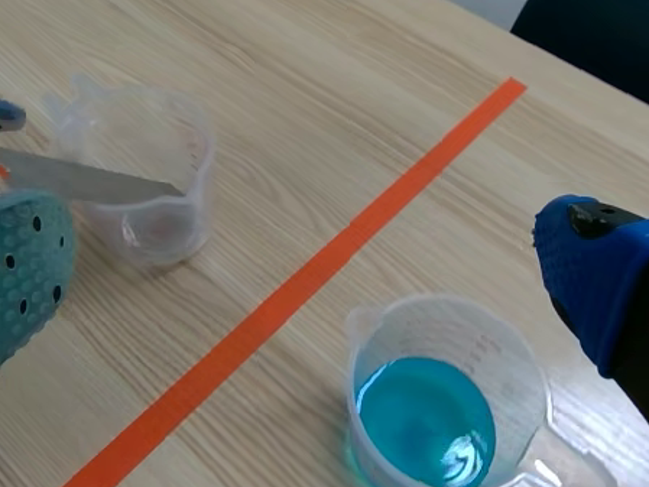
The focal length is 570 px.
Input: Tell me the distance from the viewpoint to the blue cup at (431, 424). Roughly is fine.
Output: 0.30 m
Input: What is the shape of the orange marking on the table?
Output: A long, straight strip.
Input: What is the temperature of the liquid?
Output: The photo cannot show this.
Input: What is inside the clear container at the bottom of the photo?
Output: A blue liquid.
